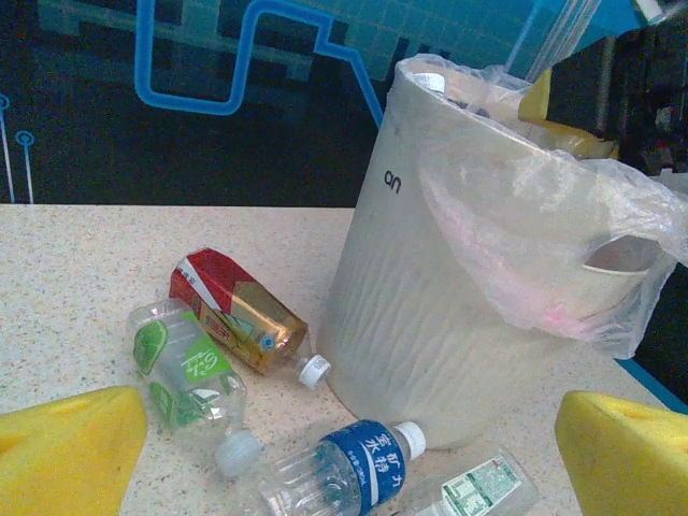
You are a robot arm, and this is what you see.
Along the viewing direction, how far away is the spot at pixel column 178, row 486? Give it in millimeters. 312
Along the viewing direction, how far away is the spot at pixel column 467, row 303? Give it in millimeters. 290
Along the viewing direction, how far away is the spot at pixel column 520, row 184? Give it in millimeters. 237
